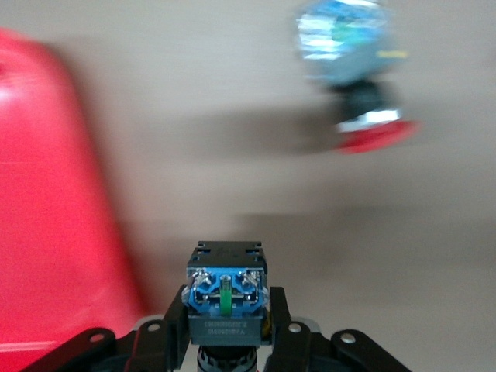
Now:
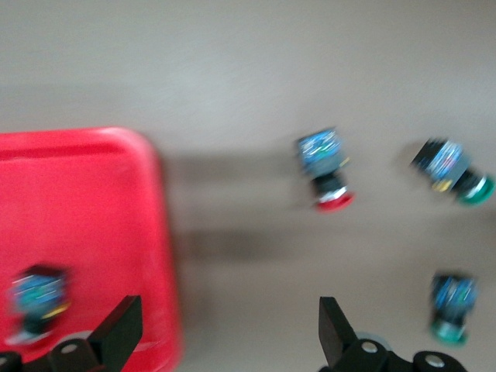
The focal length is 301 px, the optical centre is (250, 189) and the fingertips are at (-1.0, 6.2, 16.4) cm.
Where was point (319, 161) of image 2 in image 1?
[341, 58]
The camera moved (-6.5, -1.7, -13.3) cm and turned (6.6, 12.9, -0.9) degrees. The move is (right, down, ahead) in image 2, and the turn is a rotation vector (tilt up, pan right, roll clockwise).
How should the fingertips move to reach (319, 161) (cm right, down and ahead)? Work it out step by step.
Same point in image 1: (341, 58)
Lens distortion: small
Corrected for the turn = (341, 58) rotated by (-6.6, -12.9, 0.9) degrees = (270, 103)
Shift in y = 103 − 161 = -58 px
Pixels from centre = 103 − 189 = -86 px
Depth = (focal length × move down − pixels from centre × move ahead) ÷ shift = (301 × (-1.7) − (-86) × (-13.3)) ÷ (-58) = (-511.7 − 1143.8) ÷ (-58) = -1655.5 ÷ (-58) = 28.5 cm
Right of the camera = (x − centre x) × depth ÷ focal length = (319 − 250) × 28.5 ÷ 301 = 6.5 cm
Down from the camera = (y − centre y) × depth ÷ focal length = (161 − 189) × 28.5 ÷ 301 = -2.7 cm
From the fingertips = (right, down, depth) − fingertips = (6.5, -2.7, 28.5) − (-1.0, 6.2, 16.4) = (7.5, -8.9, 12.1) cm
Between the fingers? no
